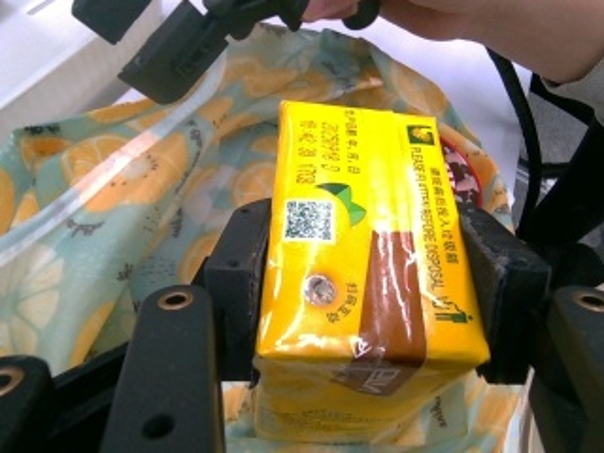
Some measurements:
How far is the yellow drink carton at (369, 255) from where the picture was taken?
0.080 m
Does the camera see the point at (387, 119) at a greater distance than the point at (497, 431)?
no
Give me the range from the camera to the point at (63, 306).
0.127 m
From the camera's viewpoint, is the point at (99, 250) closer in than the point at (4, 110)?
yes
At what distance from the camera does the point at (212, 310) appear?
0.069 m
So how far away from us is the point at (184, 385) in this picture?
0.053 m
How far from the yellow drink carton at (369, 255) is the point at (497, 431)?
0.099 m
